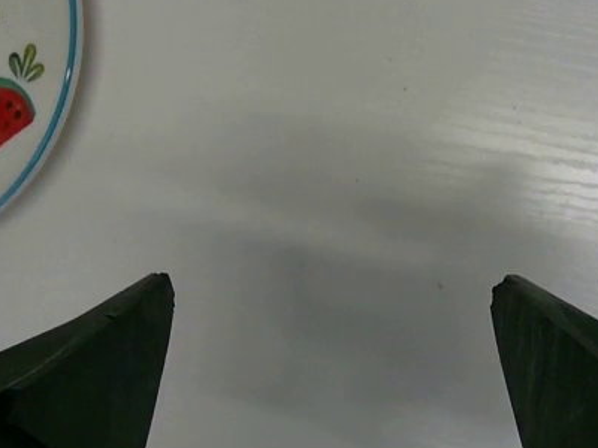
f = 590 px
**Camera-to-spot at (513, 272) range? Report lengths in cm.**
about 22.2 cm

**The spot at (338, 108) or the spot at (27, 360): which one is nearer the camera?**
the spot at (27, 360)

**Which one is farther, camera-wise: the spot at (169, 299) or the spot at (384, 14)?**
the spot at (384, 14)

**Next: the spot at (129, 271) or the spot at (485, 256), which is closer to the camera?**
the spot at (485, 256)

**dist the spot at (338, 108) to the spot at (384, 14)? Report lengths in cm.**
about 4.2 cm

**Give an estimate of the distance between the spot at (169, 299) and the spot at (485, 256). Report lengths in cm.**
about 12.8 cm

